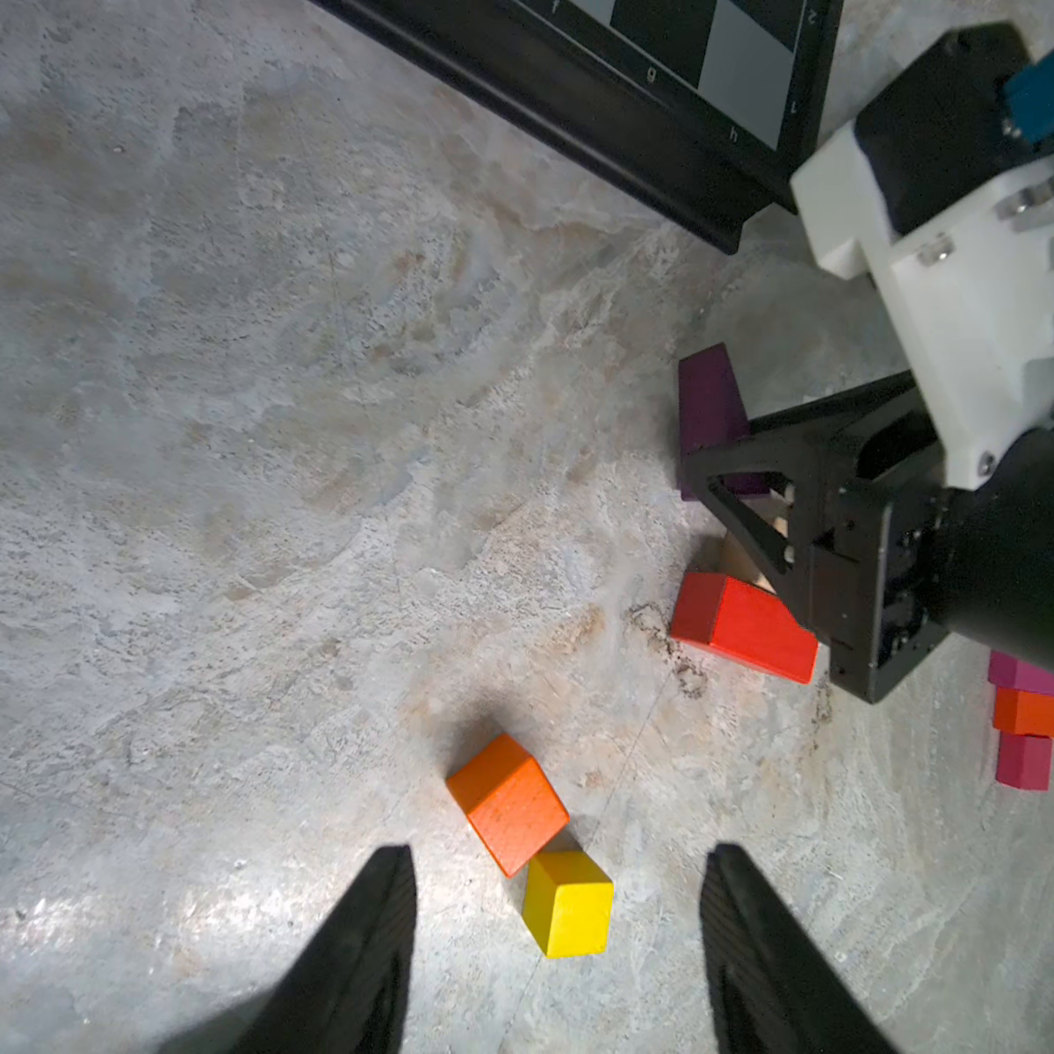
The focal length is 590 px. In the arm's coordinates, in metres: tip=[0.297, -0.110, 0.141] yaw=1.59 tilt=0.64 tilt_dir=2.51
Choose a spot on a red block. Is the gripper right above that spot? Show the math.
Red block: at (737, 620)
Spot straight below the gripper: (405, 693)
Gap right in the image: about 0.134 m
Gap up in the image: about 0.020 m
Image right, in the arm's axes = (cos(yaw), sin(yaw)) = (cos(1.59), sin(1.59)) = (-0.019, 1.000)
Image up, in the arm's axes = (-sin(yaw), cos(yaw)) = (-1.000, -0.019)
Move = gap right * image right + gap up * image up = 0.134 * (-0.019, 1.000) + 0.020 * (-1.000, -0.019) = (-0.023, 0.134) m
New position = tip + move = (0.297, -0.110) + (-0.023, 0.134) = (0.274, 0.024) m
Length of the move = sqrt((-0.023)^2 + 0.134^2) = 0.136 m
Lined up (within 0.02 m)? 0.136 >= 0.02, so no
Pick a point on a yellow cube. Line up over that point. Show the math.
Yellow cube: at (567, 894)
Spot straight below the gripper: (405, 693)
Gap right in the image: about 0.055 m
Gap up in the image: about -0.070 m
Image right, in the arm's axes = (cos(yaw), sin(yaw)) = (cos(1.59), sin(1.59)) = (-0.019, 1.000)
Image up, in the arm's axes = (-sin(yaw), cos(yaw)) = (-1.000, -0.019)
Move = gap right * image right + gap up * image up = 0.055 * (-0.019, 1.000) + (-0.070) * (-1.000, -0.019) = (0.069, 0.056) m
New position = tip + move = (0.297, -0.110) + (0.069, 0.056) = (0.366, -0.054) m
Length of the move = sqrt(0.069^2 + 0.056^2) = 0.089 m
Already lined up (within 0.02 m)? 0.089 >= 0.02, so no
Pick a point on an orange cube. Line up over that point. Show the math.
Orange cube: at (503, 792)
Spot straight below the gripper: (405, 693)
Gap right in the image: about 0.027 m
Gap up in the image: about -0.029 m
Image right, in the arm's axes = (cos(yaw), sin(yaw)) = (cos(1.59), sin(1.59)) = (-0.019, 1.000)
Image up, in the arm's axes = (-sin(yaw), cos(yaw)) = (-1.000, -0.019)
Move = gap right * image right + gap up * image up = 0.027 * (-0.019, 1.000) + (-0.029) * (-1.000, -0.019) = (0.028, 0.028) m
New position = tip + move = (0.297, -0.110) + (0.028, 0.028) = (0.325, -0.082) m
Length of the move = sqrt(0.028^2 + 0.028^2) = 0.040 m
Already lined up (within 0.02 m)? 0.040 >= 0.02, so no
